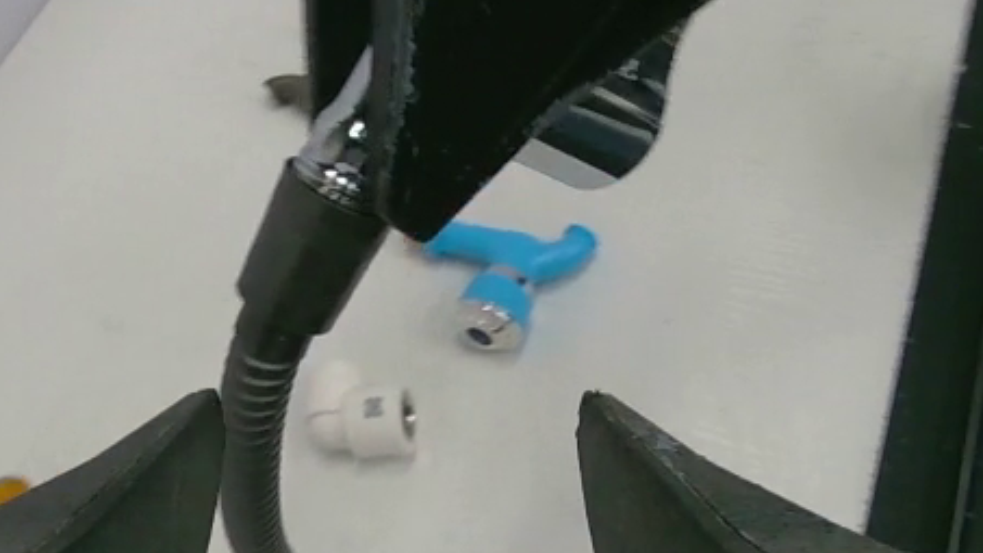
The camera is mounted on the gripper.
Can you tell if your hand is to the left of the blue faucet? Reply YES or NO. YES
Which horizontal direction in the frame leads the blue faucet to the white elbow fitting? left
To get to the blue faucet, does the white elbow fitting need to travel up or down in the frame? up
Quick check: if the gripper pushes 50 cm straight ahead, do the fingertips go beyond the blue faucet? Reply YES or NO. YES
